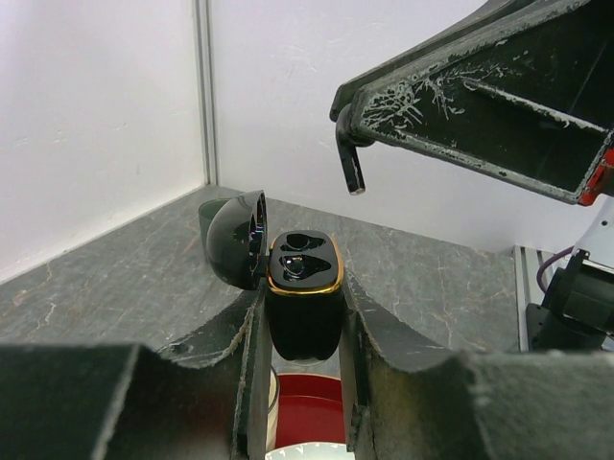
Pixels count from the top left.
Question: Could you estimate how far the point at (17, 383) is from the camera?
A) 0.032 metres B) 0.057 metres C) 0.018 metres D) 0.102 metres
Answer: A) 0.032 metres

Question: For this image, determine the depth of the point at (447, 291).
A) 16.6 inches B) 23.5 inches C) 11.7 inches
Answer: B) 23.5 inches

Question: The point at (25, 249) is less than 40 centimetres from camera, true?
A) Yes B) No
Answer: B) No

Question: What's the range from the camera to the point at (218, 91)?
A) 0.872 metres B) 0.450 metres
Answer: A) 0.872 metres

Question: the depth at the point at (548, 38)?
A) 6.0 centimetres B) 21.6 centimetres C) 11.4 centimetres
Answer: C) 11.4 centimetres

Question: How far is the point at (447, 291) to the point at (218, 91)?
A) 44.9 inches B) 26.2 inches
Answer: B) 26.2 inches

